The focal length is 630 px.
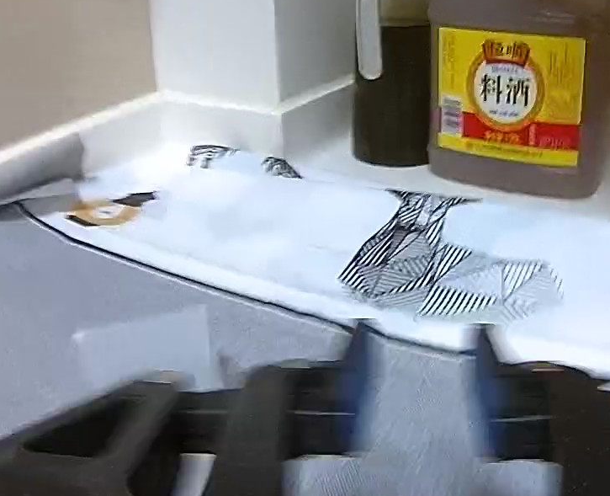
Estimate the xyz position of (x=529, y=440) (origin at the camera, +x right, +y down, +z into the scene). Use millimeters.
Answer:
(32, 29, 85)

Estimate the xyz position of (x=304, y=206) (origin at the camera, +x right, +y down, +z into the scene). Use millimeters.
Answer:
(-1, -29, 443)

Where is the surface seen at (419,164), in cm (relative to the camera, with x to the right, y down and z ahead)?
(9.8, -7.1, 53.2)

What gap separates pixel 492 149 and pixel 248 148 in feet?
0.698

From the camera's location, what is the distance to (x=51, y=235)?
1.444 feet

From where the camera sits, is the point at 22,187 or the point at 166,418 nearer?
the point at 166,418

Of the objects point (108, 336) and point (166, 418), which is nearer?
point (166, 418)

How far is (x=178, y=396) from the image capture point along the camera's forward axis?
3.65 inches

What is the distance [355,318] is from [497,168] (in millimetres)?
212

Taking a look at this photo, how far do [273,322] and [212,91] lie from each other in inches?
11.98

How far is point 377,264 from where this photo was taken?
0.361 metres

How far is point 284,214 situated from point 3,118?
24.9cm

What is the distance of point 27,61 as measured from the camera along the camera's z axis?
1.547ft

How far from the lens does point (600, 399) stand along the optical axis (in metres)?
0.082

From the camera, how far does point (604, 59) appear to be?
1.319 ft

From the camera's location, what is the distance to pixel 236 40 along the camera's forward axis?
52.1cm

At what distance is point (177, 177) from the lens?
53.3 cm

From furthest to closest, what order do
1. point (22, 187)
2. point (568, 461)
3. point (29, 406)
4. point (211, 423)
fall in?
point (22, 187), point (29, 406), point (211, 423), point (568, 461)

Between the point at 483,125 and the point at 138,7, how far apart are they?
1.100 feet

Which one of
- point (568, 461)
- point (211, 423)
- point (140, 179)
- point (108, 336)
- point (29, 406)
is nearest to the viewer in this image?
point (568, 461)

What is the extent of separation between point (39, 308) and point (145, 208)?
0.482 feet

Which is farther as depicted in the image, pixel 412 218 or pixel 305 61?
pixel 305 61

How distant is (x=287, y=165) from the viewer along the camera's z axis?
50.8 centimetres
